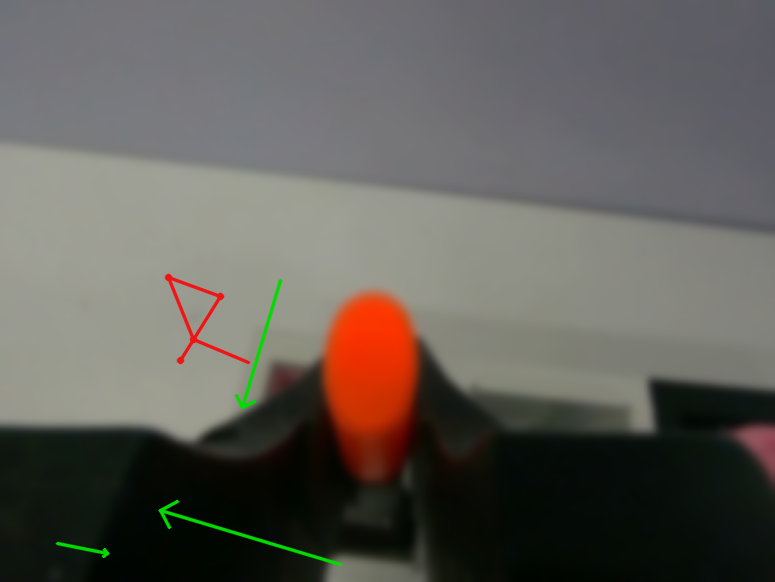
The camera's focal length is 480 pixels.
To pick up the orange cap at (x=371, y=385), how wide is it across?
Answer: 1.8 cm
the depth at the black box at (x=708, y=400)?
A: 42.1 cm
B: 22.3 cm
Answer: B
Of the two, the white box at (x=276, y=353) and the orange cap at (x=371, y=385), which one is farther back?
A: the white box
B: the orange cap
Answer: A
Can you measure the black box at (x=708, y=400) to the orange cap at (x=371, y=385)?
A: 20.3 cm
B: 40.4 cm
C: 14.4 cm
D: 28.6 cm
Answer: A
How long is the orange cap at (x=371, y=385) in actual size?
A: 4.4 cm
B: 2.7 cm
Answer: A
